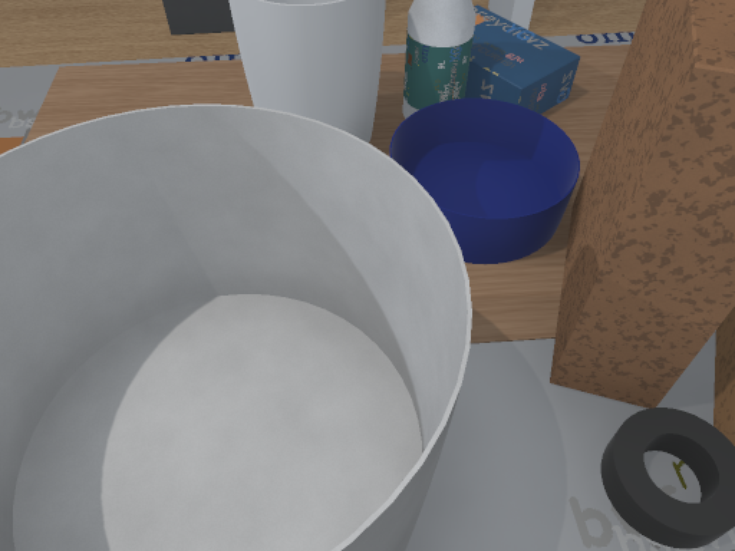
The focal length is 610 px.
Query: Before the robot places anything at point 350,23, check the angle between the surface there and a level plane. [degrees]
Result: 89
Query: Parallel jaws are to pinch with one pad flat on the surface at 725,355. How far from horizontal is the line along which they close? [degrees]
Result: 0
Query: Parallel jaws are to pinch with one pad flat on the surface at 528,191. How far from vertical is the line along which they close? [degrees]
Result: 0
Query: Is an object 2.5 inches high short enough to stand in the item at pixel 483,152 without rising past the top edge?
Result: No
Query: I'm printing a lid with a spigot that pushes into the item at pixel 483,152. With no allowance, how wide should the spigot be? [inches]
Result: 4.5
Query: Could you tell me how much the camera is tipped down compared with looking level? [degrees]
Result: 50
